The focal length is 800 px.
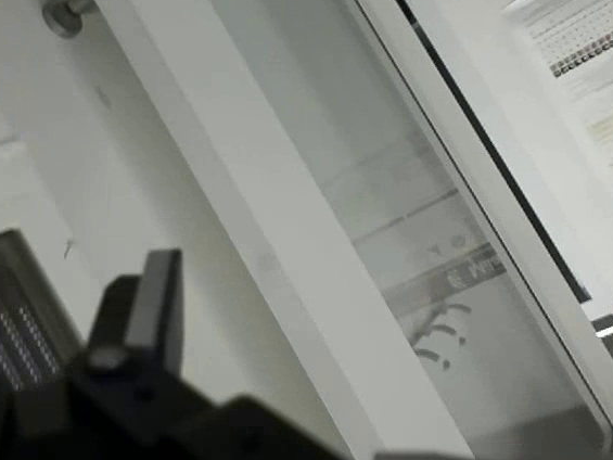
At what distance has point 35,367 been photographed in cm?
37.1

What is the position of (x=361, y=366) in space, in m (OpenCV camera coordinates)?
(0.061, 0.152, 0.909)

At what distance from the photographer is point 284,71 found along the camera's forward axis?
5.399 ft

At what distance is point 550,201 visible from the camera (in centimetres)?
333.1

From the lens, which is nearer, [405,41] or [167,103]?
[167,103]

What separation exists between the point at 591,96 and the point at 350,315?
98.94 inches

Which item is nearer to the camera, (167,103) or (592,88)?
(167,103)

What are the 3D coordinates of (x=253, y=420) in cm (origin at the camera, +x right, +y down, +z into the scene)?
(-0.7, 2.3, 9.7)

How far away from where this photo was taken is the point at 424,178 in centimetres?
159.3

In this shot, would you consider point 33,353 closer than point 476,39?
Yes

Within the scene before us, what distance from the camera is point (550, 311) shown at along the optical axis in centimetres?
155.0

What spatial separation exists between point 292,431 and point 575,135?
10.882 feet

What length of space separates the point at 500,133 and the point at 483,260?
186.6cm

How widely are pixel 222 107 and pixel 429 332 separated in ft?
2.806

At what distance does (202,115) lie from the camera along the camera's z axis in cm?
89.2

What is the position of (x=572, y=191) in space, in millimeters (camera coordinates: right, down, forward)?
(1061, -158, 3284)

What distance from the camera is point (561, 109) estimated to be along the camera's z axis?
3.212 meters

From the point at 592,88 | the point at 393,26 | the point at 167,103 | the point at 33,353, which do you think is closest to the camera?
the point at 33,353

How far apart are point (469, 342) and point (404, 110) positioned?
479 millimetres

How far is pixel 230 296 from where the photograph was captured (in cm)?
95.9

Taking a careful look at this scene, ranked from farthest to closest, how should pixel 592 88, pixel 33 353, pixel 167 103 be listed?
pixel 592 88 → pixel 167 103 → pixel 33 353

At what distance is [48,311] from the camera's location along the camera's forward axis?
1.275 feet

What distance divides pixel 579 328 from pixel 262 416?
1.577 meters
